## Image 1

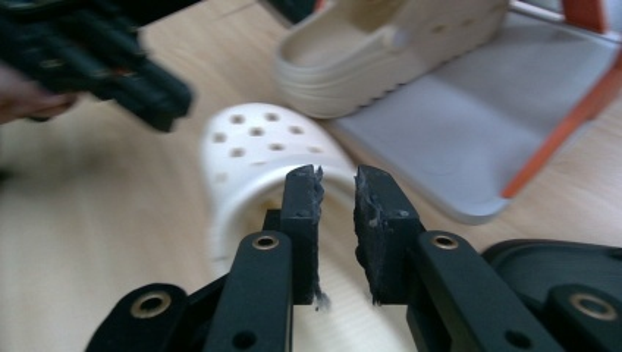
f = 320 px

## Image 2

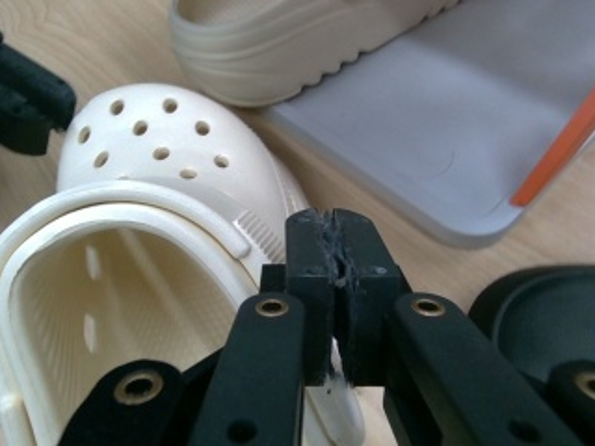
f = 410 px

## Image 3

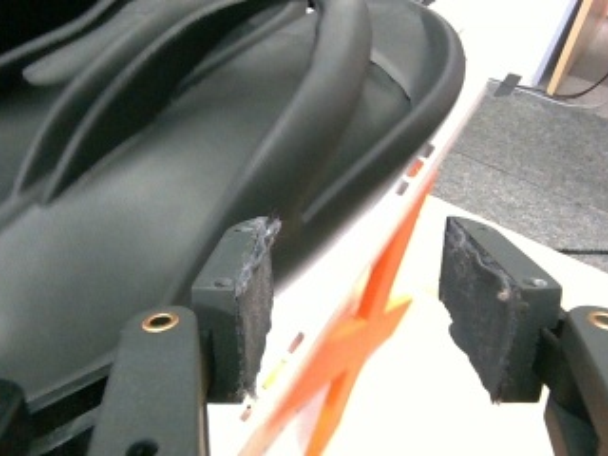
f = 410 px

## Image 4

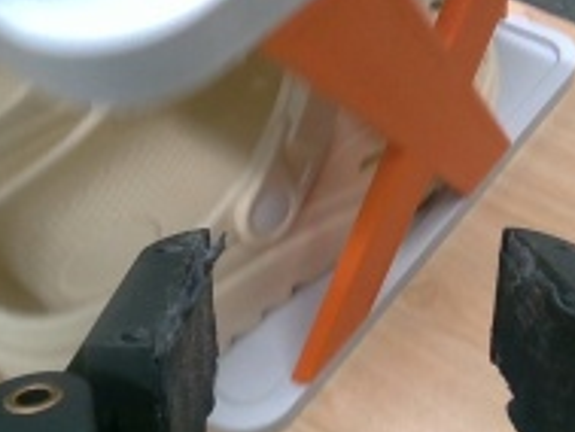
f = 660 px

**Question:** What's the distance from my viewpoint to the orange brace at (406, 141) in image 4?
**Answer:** About 19.4 cm from the camera.

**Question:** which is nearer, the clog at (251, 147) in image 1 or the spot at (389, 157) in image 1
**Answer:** Looks like the clog at (251, 147) in image 1.

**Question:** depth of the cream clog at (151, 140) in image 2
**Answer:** Roughly 16.5 cm.

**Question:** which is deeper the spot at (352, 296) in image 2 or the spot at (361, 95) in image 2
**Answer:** The spot at (361, 95) in image 2 is deeper.

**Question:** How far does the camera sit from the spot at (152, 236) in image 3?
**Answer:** It's about 16.4 cm away.

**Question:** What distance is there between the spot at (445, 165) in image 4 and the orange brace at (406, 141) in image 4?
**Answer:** Looks like 4.3 cm.

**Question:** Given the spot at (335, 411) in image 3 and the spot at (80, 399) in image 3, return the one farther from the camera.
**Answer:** That's the spot at (335, 411) in image 3.

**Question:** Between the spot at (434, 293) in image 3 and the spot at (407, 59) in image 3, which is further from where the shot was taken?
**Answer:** It would be the spot at (434, 293) in image 3.

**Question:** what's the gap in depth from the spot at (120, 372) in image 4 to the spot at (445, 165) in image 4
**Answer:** 16.1 cm behind.

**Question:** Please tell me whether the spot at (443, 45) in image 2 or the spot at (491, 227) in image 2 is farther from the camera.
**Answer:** The spot at (443, 45) in image 2 is the farther one.

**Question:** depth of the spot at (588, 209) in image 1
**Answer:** About 21.6 cm from the camera.

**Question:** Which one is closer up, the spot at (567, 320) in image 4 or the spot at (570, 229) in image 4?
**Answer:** Going with the spot at (567, 320) in image 4.

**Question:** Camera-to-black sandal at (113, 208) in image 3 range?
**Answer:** It's roughly 17.2 cm from the lens.

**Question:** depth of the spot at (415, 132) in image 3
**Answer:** 18.0 cm, roughly.

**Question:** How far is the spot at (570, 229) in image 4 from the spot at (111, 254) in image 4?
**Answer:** That's roughly 18.8 cm.

